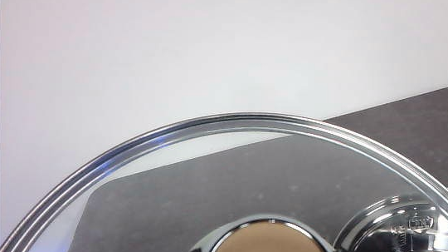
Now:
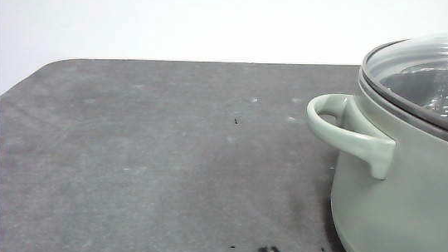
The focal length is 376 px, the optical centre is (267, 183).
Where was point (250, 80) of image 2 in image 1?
[257, 173]
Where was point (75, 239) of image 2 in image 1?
out of view
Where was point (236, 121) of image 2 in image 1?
hidden
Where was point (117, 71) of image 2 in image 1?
[149, 189]
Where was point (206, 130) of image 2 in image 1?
hidden
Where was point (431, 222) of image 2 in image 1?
out of view
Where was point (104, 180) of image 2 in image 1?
out of view
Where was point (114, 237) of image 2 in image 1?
out of view
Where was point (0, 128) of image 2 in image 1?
out of view
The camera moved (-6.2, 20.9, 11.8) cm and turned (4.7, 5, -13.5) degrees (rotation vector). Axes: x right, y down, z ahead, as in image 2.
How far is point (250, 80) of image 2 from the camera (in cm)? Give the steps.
Same point in image 1: (257, 173)
Lens distortion: small
With the camera's turn undone = (257, 173) rotated by (-4.7, -5, 13.5) degrees = (223, 198)
Disparity in y = 198 - 80 = 118 px
Pixels from centre = 198 - 183 = 15 px
Depth = (focal length * move down - pixels from centre * move ahead) / disparity = (376 * 20.9 - 15 * 11.8) / 118 = (7858.4 - 177) / 118 = 7681.4 / 118 = 65.1 cm
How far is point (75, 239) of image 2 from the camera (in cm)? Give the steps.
Same point in image 1: out of view, so can't triangulate
Depth by eye: about 30.7 cm
